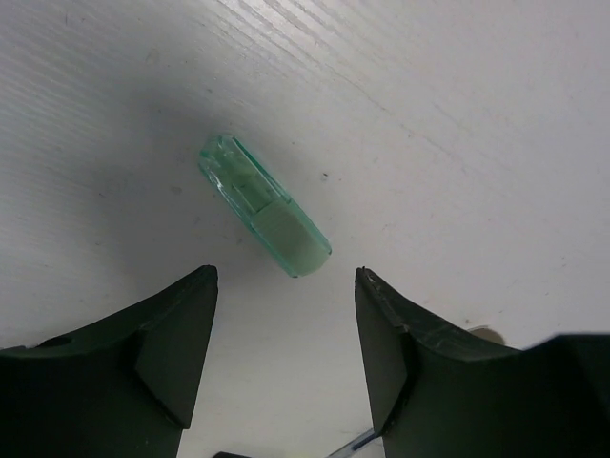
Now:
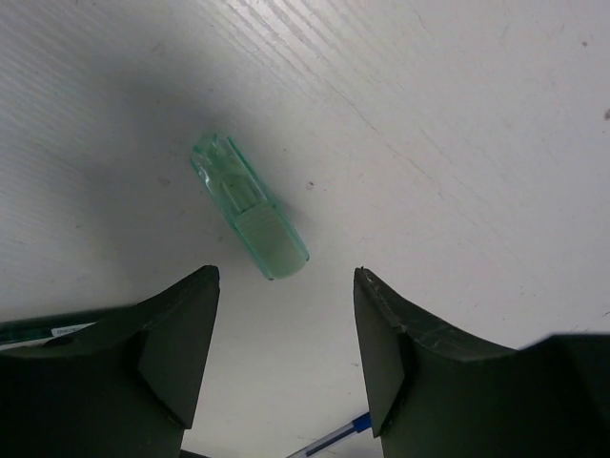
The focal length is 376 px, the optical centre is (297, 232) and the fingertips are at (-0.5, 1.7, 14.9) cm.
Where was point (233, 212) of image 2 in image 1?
[248, 212]
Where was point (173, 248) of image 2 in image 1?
[193, 256]
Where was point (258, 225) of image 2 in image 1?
[275, 223]
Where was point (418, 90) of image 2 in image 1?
[428, 62]
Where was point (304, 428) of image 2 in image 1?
[348, 423]
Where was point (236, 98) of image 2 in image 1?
[237, 96]
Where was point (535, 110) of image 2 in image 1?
[559, 66]
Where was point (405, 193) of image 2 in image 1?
[425, 173]
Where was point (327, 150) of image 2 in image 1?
[337, 138]
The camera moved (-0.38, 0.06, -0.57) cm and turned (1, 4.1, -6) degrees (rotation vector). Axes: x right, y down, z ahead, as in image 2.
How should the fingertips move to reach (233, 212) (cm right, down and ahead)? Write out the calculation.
Match in image 1: (248, 212)
Lens distortion: small, but there's too little parallax to triangulate reliably
Estimated depth ≈ 17.7 cm
Right of the camera = (x - centre x) * depth / focal length = (233 - 297) * 17.7 / 376 = -3.0 cm
Down from the camera = (y - centre y) * depth / focal length = (212 - 232) * 17.7 / 376 = -0.9 cm
From the fingertips = (right, down, depth) - fingertips = (-3.0, -0.9, 17.7) - (-0.5, 1.7, 14.9) = (-2.5, -2.6, 2.8) cm
Between the fingers? no
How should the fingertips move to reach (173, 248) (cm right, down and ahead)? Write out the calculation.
Match in image 1: (193, 256)
Lens distortion: small
Without the rotation = (193, 256) rotated by (-1, -4.1, 6) degrees = (161, 251)
Shift in x = 161 - 173 = -12 px
Pixels from centre = 161 - 297 = -136 px
Depth = (focal length * move right - pixels from centre * move ahead) / shift = (376 * (-0.38) - (-136) * (-0.57)) / (-12) = (-142.88 - 77.52) / (-12) = -220.4 / (-12) = 18.4 cm
Right of the camera = (x - centre x) * depth / focal length = (173 - 297) * 18.4 / 376 = -6.1 cm
Down from the camera = (y - centre y) * depth / focal length = (248 - 232) * 18.4 / 376 = 0.8 cm
From the fingertips = (right, down, depth) - fingertips = (-6.1, 0.8, 18.4) - (-0.5, 1.7, 14.9) = (-5.6, -0.9, 3.5) cm
Between the fingers? no
